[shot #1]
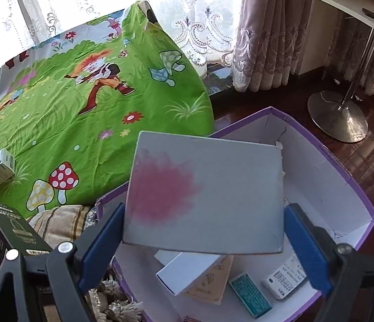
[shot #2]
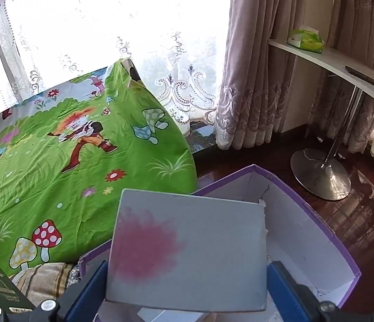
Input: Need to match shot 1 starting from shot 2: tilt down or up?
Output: down
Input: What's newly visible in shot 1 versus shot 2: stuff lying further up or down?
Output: down
